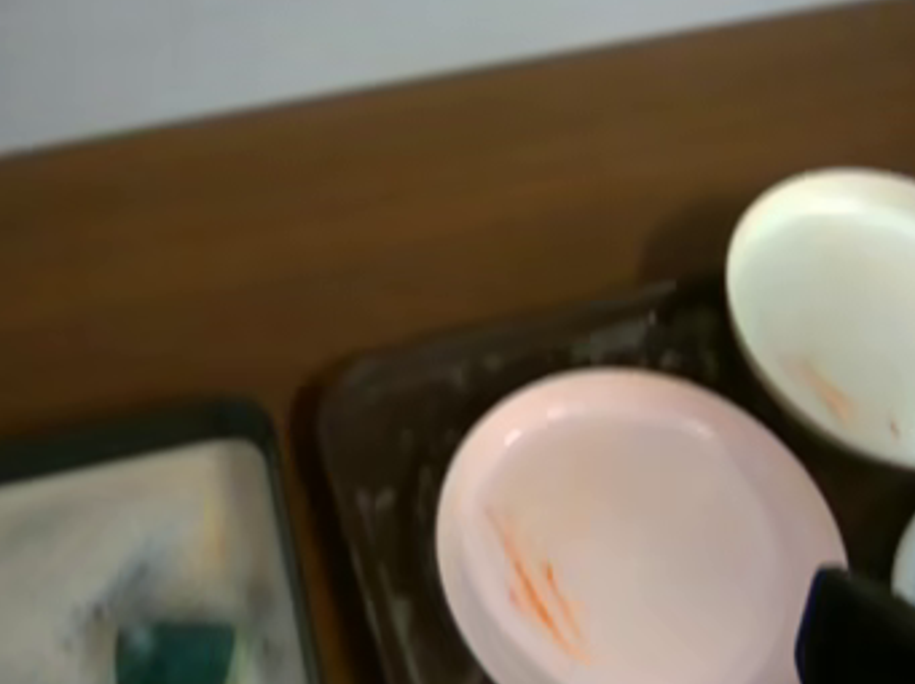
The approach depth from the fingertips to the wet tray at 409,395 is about 0.335 metres.
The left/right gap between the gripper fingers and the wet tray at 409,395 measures 0.017 metres right.
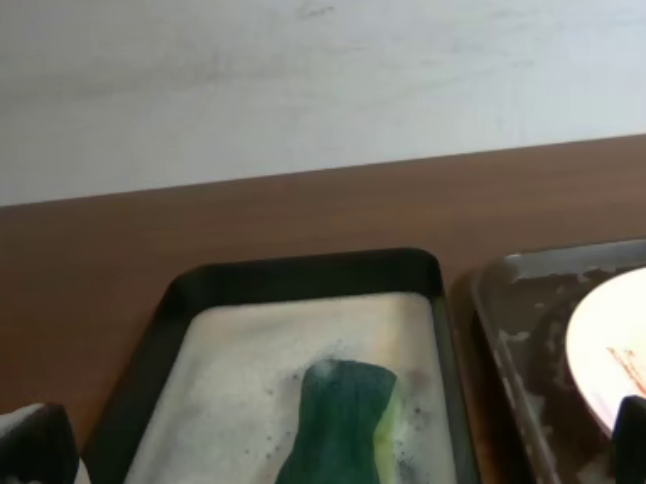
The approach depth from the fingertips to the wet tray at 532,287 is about 0.264 metres.
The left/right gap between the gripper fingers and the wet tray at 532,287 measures 0.132 metres right.
